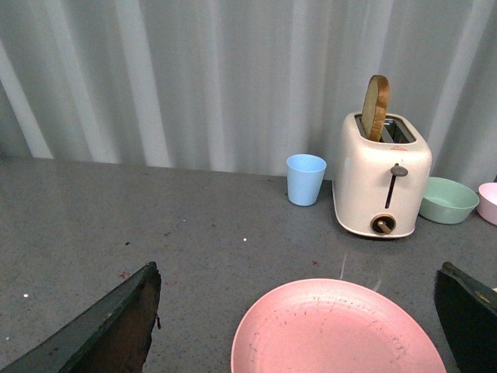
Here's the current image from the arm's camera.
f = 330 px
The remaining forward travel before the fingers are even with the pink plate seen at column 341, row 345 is 18.4 cm.
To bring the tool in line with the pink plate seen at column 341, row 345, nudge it right.
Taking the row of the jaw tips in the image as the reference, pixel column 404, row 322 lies below it.
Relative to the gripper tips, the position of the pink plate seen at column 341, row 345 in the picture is lower.
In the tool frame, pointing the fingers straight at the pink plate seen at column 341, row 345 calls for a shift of 8.3 cm right and 27.7 cm down.
